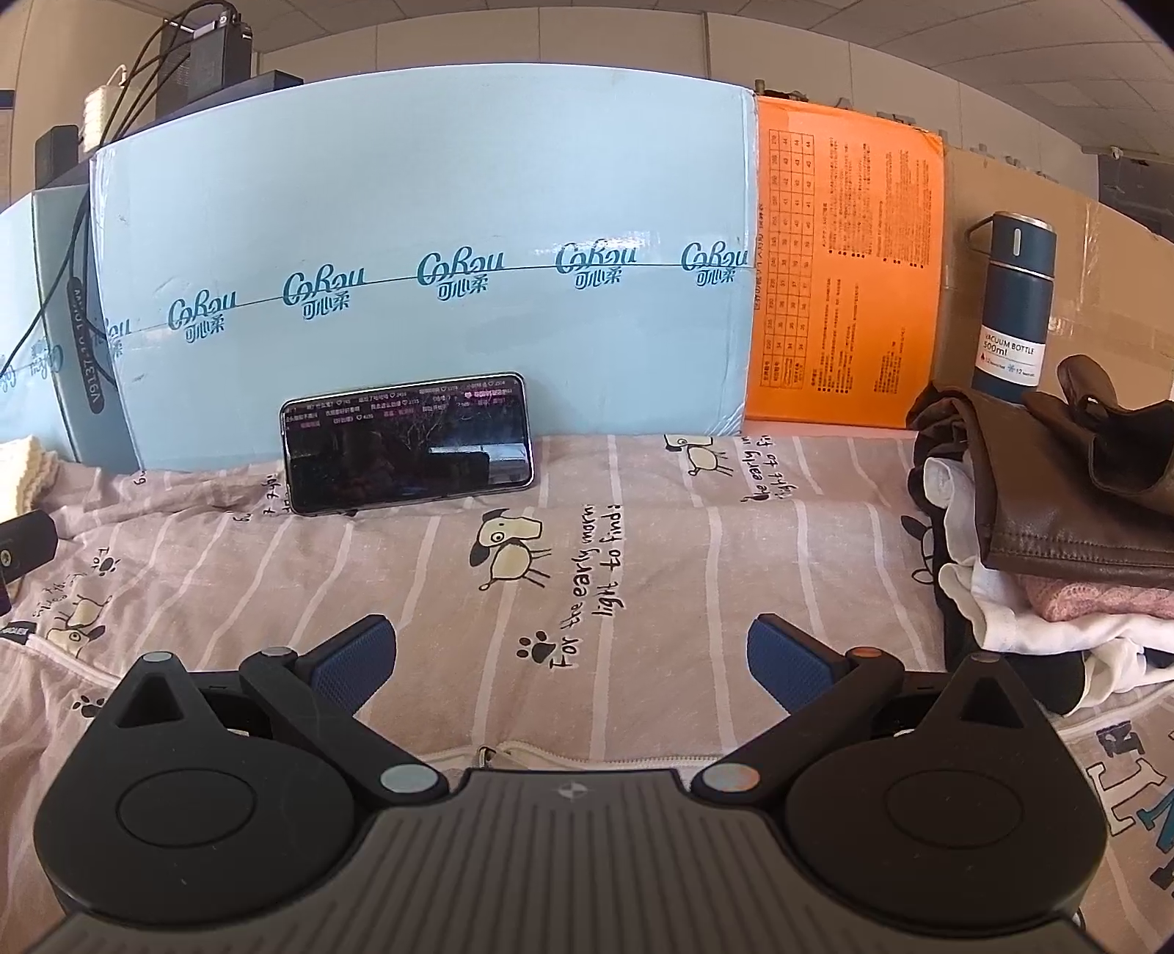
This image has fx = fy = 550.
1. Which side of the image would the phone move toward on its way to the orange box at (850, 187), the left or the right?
Right.
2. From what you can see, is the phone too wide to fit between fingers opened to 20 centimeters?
No.
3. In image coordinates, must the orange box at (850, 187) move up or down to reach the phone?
Down.
